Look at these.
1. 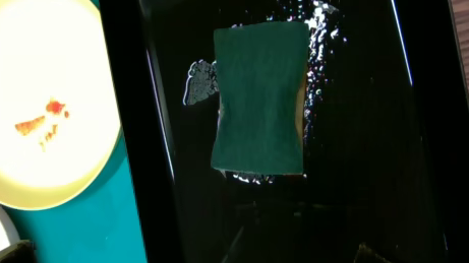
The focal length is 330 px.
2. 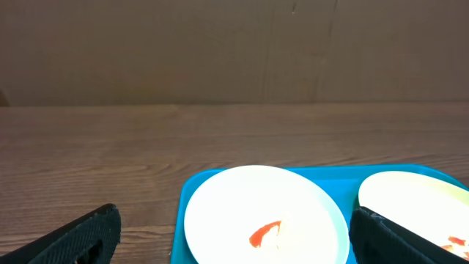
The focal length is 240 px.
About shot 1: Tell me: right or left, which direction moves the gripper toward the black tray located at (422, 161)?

right

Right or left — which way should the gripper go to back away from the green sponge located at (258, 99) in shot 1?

left

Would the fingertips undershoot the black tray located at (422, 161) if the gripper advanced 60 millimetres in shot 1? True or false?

true

